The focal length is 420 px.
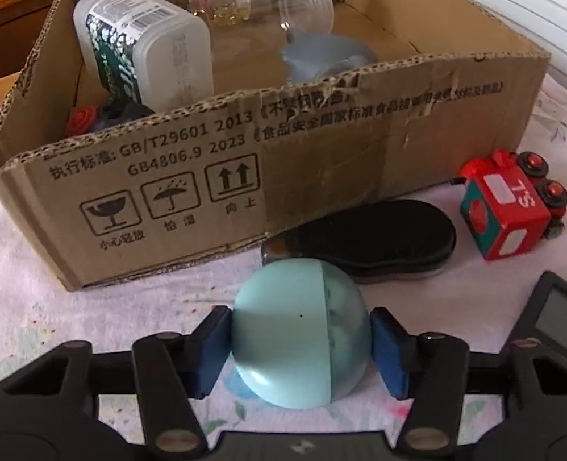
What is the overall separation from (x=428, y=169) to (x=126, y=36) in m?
0.16

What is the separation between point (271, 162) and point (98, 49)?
131 millimetres

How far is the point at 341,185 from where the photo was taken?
0.597ft

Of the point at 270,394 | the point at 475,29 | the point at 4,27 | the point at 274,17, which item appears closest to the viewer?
the point at 270,394

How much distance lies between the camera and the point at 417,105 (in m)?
0.16

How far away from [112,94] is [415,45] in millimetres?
214

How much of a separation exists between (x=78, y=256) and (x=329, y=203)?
111mm

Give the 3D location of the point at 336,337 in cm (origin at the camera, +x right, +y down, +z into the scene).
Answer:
(1.7, 3.4, 13.3)

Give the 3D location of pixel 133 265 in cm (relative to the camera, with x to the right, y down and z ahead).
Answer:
(-6.5, 1.5, 17.4)

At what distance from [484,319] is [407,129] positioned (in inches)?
3.49

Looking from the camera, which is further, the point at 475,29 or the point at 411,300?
the point at 475,29

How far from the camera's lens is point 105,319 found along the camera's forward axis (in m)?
0.17

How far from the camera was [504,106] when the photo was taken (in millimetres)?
179

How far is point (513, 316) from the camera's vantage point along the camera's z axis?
0.17 metres

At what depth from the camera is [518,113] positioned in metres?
0.19

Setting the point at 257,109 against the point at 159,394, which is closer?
the point at 159,394

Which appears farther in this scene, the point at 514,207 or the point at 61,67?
the point at 61,67

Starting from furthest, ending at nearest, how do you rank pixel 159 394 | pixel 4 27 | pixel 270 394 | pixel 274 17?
pixel 4 27, pixel 274 17, pixel 270 394, pixel 159 394

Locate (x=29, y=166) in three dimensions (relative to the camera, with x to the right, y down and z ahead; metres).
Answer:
(-0.084, -0.020, 0.120)

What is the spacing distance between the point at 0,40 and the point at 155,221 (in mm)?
983

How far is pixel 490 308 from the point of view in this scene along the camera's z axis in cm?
16.9

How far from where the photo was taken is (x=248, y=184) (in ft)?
0.53

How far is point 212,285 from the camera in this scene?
0.18 m
